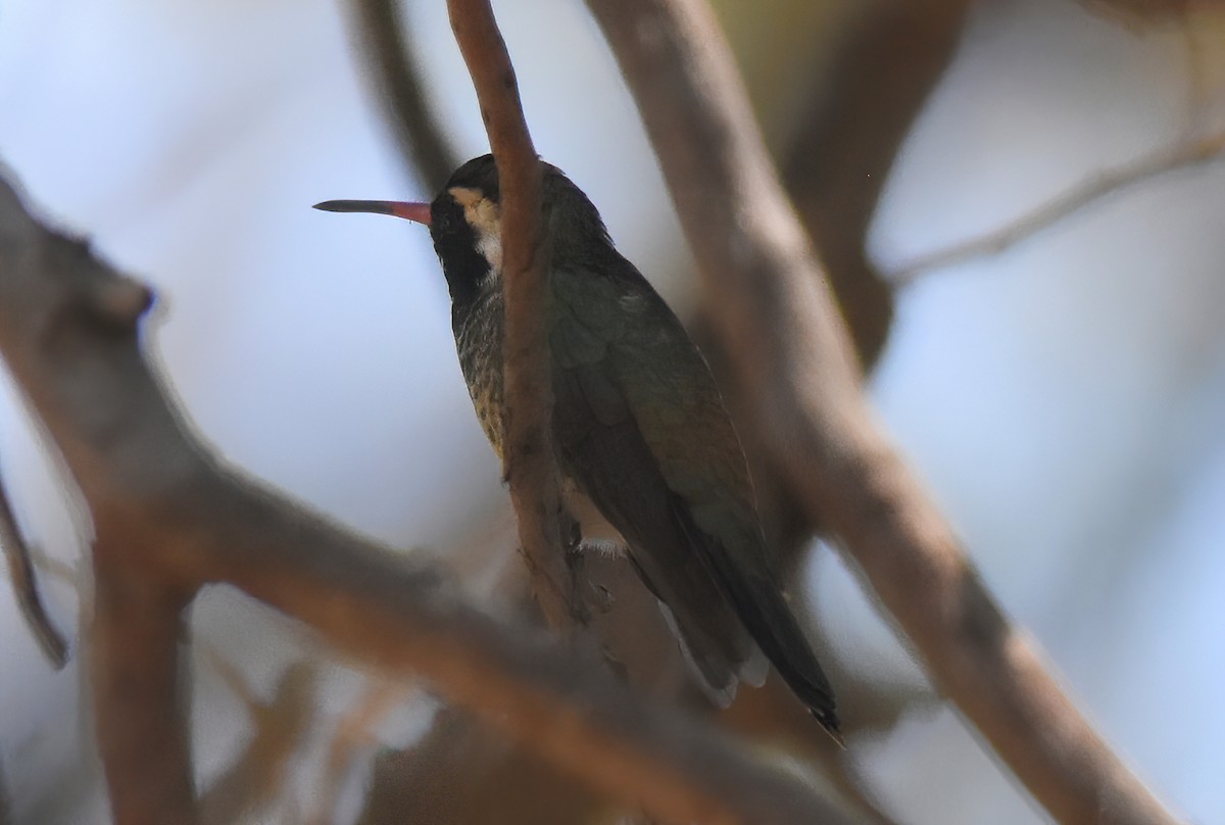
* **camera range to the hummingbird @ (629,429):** 19.6 centimetres
